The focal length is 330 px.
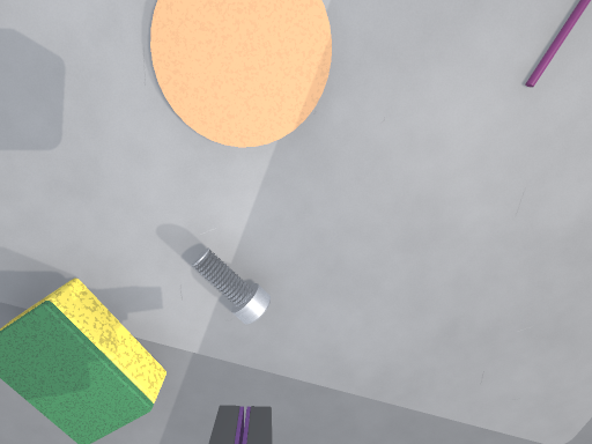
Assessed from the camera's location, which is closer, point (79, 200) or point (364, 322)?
point (79, 200)

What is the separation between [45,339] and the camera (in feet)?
0.589

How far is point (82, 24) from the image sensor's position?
0.169 metres

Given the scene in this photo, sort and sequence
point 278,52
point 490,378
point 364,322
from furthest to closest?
point 490,378 > point 364,322 > point 278,52

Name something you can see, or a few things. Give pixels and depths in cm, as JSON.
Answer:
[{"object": "sponge", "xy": [75, 364], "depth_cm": 18.6}, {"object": "bolt", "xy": [234, 287], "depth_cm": 19.9}, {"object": "coaster", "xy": [241, 50], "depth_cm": 17.6}]

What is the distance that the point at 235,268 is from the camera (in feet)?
0.706

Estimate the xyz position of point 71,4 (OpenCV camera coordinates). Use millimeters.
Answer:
(-116, -111, 167)

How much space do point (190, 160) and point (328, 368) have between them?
7.09 inches

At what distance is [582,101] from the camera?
0.202m

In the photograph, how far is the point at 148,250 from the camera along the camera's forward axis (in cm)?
20.7

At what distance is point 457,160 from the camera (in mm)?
206

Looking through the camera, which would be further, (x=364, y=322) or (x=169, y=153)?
(x=364, y=322)

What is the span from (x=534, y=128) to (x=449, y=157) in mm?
50

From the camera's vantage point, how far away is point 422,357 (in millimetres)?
247

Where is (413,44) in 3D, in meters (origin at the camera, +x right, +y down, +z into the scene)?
(0.062, -0.094, 0.186)

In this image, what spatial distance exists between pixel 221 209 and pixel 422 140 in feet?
0.419

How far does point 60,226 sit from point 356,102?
19.6 cm

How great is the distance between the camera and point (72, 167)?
18.8 centimetres
